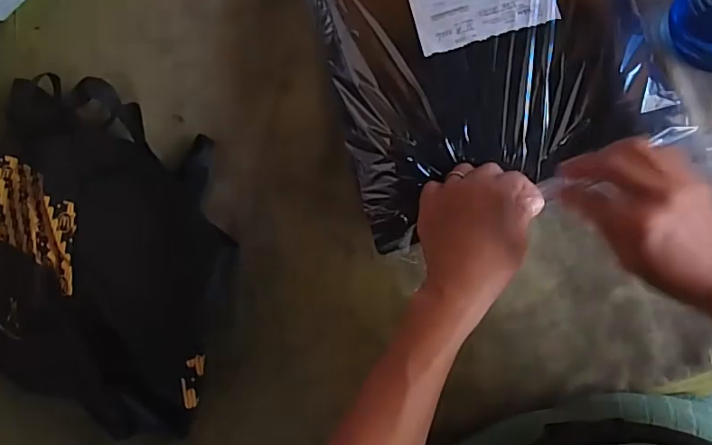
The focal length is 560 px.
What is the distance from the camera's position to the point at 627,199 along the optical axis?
29.2 cm

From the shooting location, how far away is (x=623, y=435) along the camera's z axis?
1.085 ft

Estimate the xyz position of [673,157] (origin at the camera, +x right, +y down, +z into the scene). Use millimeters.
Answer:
(194, -42, 302)

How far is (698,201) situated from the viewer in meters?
0.285

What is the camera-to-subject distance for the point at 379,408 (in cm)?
31.6

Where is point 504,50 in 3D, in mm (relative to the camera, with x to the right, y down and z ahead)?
(107, -131, 397)

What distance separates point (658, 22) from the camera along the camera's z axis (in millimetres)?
408

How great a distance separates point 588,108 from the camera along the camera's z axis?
0.378 meters

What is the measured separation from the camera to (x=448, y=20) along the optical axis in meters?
0.408

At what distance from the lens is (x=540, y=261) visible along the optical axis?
43.0 cm

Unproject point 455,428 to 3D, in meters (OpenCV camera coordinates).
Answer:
(0.082, 0.185, 0.475)

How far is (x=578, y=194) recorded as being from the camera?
1.047 feet
